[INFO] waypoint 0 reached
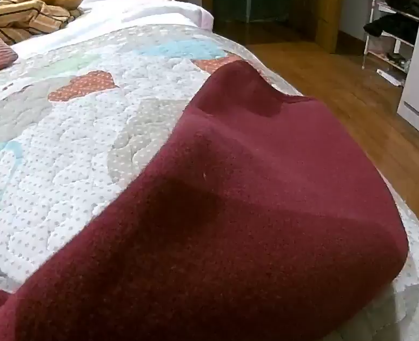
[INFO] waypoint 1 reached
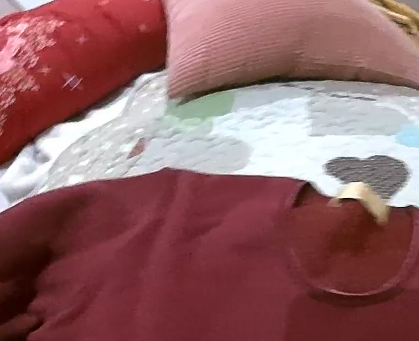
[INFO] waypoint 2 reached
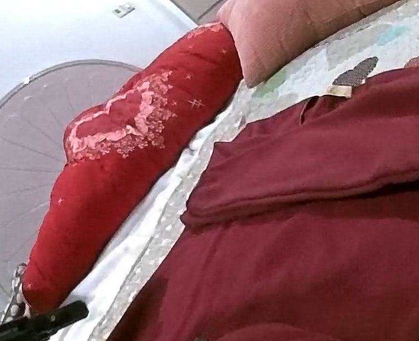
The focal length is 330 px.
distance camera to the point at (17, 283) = 102.6 cm
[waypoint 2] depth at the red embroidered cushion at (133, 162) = 68.2 cm
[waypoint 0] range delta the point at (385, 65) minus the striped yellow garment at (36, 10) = 121.4 cm
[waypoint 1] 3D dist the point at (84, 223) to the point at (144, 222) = 4.5 cm
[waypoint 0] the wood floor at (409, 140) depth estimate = 124.4 cm
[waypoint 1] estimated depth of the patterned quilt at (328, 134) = 33.0 cm
